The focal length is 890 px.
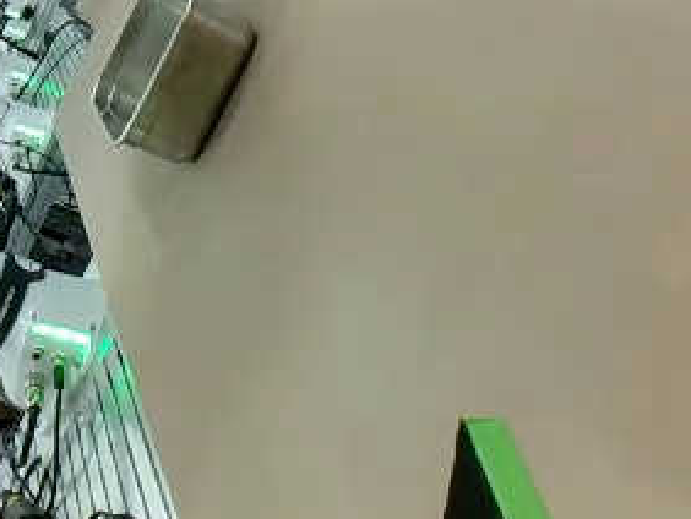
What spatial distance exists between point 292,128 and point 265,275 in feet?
0.30

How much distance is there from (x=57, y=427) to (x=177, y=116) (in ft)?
1.99

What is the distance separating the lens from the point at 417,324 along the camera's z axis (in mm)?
337

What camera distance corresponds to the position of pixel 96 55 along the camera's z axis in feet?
3.51

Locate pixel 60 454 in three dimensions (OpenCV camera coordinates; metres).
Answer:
(-0.365, 0.258, 1.095)

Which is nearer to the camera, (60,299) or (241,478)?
(241,478)

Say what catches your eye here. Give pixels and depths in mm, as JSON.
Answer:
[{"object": "pan", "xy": [172, 64], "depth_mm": 561}]

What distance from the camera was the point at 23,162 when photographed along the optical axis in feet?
7.17

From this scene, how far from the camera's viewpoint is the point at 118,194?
29.34 inches

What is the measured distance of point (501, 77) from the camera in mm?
348

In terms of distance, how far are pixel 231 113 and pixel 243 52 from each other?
0.144 ft

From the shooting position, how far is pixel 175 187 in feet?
2.06

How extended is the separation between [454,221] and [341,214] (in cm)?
8.7

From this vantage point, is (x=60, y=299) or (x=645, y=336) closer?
(x=645, y=336)

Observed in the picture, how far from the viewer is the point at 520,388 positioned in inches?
10.98

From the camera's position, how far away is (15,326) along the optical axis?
1056 mm

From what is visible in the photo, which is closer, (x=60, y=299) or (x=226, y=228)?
(x=226, y=228)

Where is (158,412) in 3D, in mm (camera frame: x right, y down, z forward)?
(-108, 90, 506)
